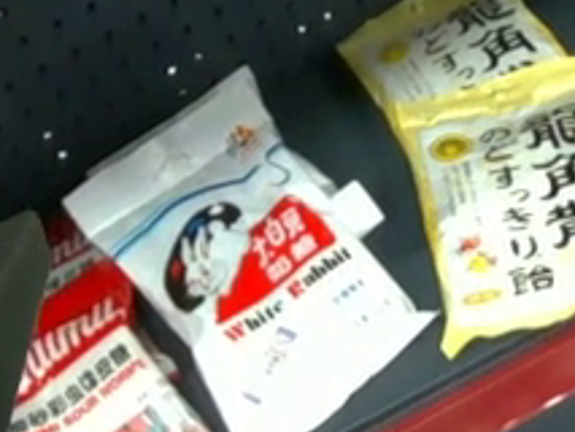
camera-nearest of point (573, 101) and point (381, 44): point (573, 101)
point (74, 238) camera depth: 24.5 inches
relative depth point (306, 9) wrt point (195, 236): 3.9 inches
point (522, 322) distance to camera: 18.8 inches
point (128, 257) depth estimate: 21.6 inches
